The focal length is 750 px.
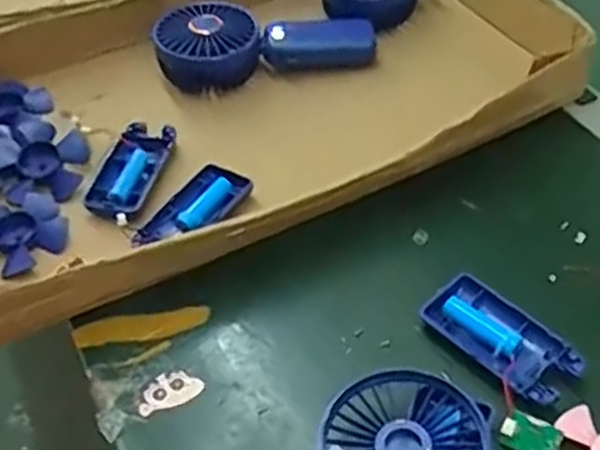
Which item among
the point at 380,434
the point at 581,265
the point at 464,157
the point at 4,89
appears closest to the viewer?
the point at 380,434

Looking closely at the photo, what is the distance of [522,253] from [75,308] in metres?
0.29

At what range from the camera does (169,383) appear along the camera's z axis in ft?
1.48

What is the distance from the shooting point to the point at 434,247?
1.671 feet

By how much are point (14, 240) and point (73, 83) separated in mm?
176

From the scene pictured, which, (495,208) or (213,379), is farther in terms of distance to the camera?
(495,208)

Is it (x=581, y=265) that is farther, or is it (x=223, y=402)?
(x=581, y=265)

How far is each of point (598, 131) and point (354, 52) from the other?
204 mm

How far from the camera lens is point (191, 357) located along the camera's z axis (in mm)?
463

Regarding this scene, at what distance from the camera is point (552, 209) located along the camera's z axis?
1.725ft

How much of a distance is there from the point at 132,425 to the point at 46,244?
6.33 inches

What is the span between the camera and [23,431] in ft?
3.92

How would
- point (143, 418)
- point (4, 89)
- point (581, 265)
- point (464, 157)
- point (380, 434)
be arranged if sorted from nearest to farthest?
point (380, 434), point (143, 418), point (581, 265), point (464, 157), point (4, 89)

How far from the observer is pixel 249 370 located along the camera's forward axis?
1.490 feet

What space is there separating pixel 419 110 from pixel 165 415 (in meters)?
0.34

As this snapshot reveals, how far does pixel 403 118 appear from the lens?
2.078 ft

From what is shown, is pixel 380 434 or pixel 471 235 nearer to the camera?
pixel 380 434

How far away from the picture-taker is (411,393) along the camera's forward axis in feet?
1.35

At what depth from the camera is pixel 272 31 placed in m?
0.64

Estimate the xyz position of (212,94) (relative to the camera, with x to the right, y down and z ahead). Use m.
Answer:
(-0.074, -0.109, 0.643)

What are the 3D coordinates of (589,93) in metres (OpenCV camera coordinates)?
(0.228, -0.102, 0.602)

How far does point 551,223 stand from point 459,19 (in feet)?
0.80

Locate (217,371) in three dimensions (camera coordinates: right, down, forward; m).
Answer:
(-0.050, 0.089, 0.453)
